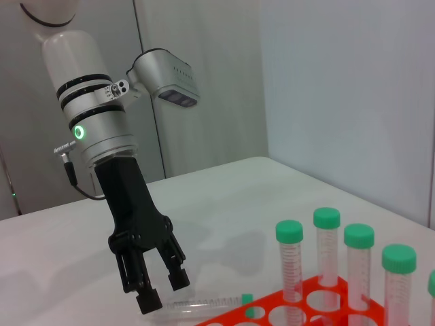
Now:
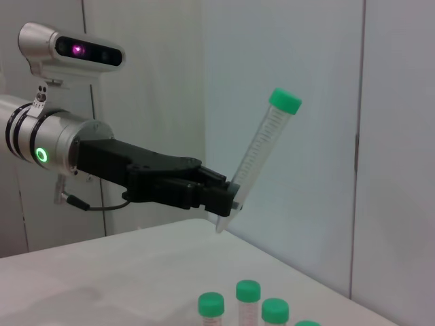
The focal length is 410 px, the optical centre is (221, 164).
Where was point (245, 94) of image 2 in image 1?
[305, 17]
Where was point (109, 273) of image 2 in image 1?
[178, 210]
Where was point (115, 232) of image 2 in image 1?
[176, 175]
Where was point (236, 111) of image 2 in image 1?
[295, 38]
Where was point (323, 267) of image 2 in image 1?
[398, 197]
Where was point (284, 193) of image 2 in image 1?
[352, 122]
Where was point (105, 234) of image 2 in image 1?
[167, 178]
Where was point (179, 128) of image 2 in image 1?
[232, 65]
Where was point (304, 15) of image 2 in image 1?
out of view
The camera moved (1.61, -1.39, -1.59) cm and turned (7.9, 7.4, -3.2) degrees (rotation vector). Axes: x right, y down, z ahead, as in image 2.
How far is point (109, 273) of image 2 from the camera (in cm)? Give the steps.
Match in image 1: (178, 210)
Lens distortion: small
Corrected for the turn = (178, 210) rotated by (-7.9, -7.4, 3.2) degrees = (117, 266)
Parallax in x = 117 - 109 = 8 px, too small to triangulate
Depth ≈ 66.9 cm
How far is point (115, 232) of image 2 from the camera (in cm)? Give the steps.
Match in image 1: (176, 175)
Lens distortion: small
Corrected for the turn = (176, 175) rotated by (-7.9, -7.4, 3.2) degrees = (118, 229)
Parallax in x = 118 - 115 = 3 px, too small to triangulate
Depth ≈ 210.3 cm
